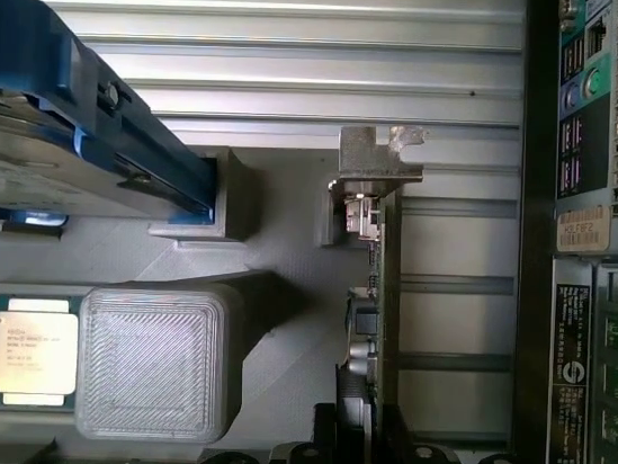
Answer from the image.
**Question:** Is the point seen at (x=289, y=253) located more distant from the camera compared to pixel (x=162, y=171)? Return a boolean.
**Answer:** true

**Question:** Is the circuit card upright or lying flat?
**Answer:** The circuit card is upright, seen edge-on.

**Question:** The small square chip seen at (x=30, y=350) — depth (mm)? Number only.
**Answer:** 206

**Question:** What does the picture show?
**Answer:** It shows a close view of computer parts, including a processor, a blue-framed part and a circuit card, around a grey fixture.

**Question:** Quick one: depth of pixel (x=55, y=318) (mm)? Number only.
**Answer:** 208

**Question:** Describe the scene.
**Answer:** Computer parts are arranged on and around a grey fixture over a ridged metal surface. A blue-framed part stands in a slot near a square processor, and a circuit card with a metal bracket is held upright in the middle. A computer's port panel is visible along the right edge.

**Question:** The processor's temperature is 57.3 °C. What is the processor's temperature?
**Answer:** The processor's temperature is 57.3 °C.

